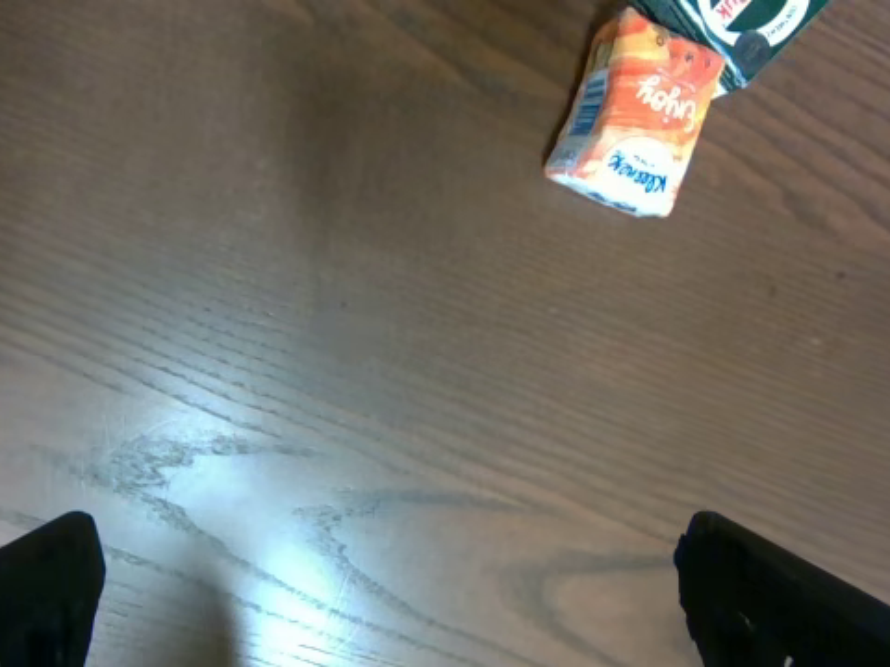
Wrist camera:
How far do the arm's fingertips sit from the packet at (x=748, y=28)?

277 millimeters

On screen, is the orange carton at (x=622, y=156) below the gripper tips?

no

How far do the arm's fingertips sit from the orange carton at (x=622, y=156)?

215 millimeters

